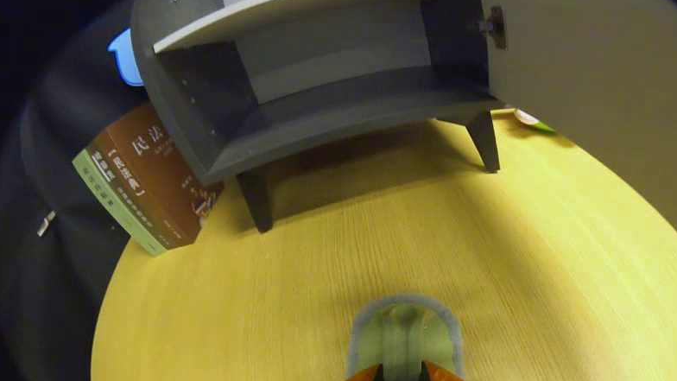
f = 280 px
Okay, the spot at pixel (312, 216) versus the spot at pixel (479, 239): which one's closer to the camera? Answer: the spot at pixel (479, 239)
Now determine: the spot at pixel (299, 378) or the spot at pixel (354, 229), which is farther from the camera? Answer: the spot at pixel (354, 229)
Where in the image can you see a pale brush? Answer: I can't find the pale brush in this picture.
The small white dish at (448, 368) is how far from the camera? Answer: I don't see a small white dish.
